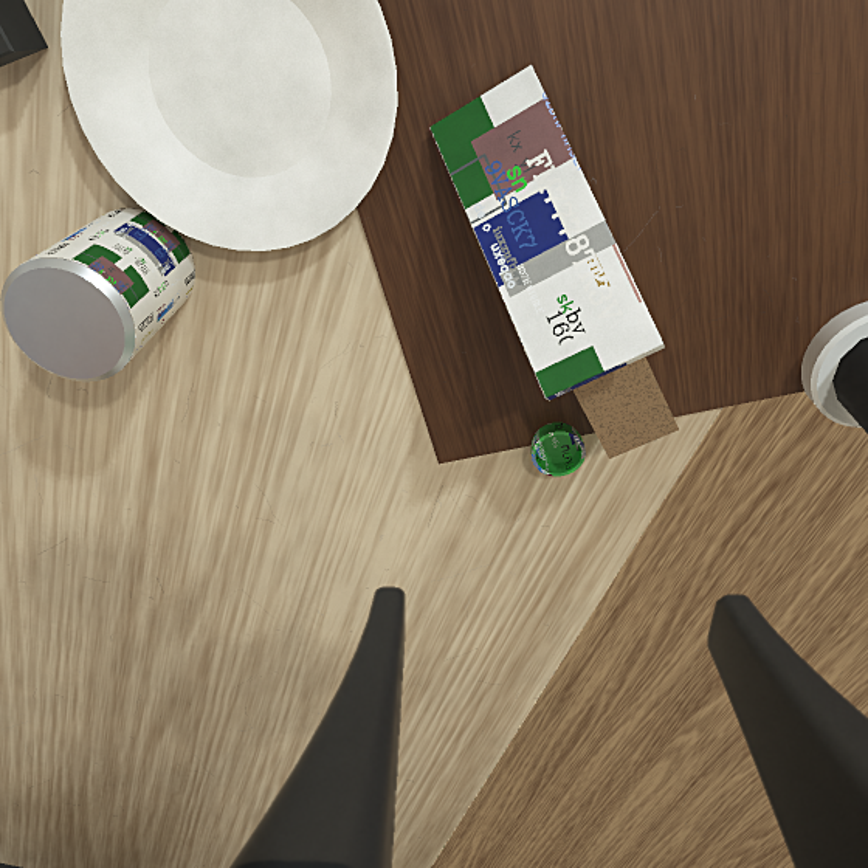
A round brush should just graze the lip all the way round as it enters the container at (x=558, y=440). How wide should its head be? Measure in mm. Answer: 34 mm
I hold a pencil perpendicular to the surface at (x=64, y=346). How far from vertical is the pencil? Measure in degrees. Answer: 0°
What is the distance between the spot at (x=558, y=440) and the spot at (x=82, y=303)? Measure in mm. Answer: 331 mm
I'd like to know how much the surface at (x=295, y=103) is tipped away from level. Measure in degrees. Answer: 0°
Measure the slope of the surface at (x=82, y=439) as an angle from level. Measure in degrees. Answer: 0°
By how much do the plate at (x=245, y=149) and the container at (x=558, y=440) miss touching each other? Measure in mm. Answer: 208 mm
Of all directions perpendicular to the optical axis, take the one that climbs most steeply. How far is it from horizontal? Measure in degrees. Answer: 32°
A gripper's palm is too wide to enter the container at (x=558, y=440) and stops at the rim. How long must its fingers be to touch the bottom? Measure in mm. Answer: 13 mm
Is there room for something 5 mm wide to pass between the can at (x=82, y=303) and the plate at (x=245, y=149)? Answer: Yes
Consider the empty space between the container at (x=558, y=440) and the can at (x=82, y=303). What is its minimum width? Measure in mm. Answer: 265 mm
